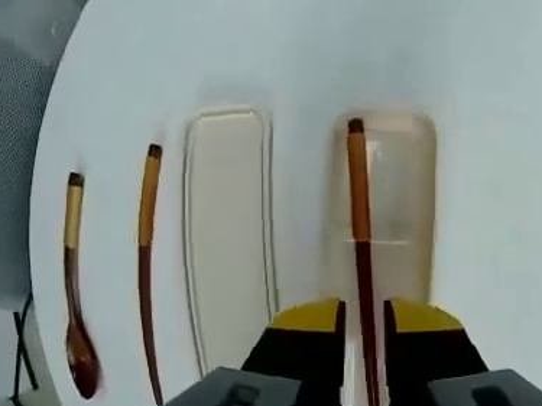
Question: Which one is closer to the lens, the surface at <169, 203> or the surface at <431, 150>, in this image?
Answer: The surface at <431, 150>.

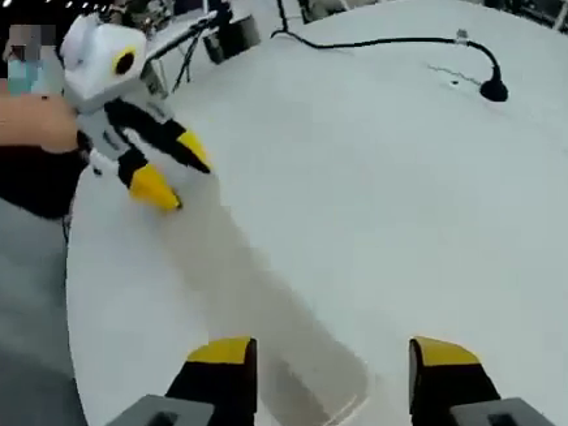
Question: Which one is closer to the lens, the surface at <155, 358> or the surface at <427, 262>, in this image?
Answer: The surface at <427, 262>.

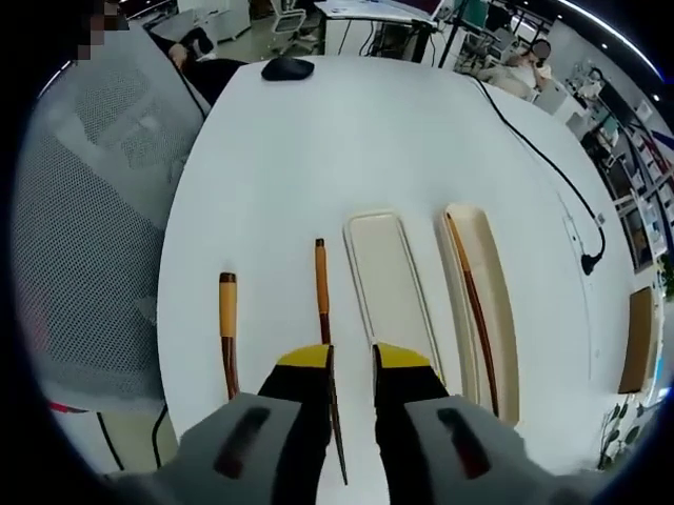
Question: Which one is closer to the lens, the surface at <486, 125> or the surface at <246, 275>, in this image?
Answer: The surface at <246, 275>.

